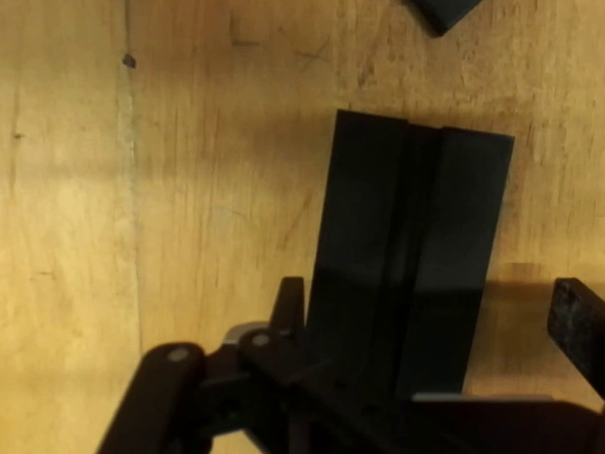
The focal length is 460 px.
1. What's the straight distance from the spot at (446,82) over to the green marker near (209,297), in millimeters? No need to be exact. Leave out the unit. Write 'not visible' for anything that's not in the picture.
not visible
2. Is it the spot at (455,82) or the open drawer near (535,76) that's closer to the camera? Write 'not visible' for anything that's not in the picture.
not visible
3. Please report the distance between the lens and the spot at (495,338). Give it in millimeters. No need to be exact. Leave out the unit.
178
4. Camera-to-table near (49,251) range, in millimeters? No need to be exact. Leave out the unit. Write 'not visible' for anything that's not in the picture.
189
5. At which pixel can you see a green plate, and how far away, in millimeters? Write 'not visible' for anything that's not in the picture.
not visible
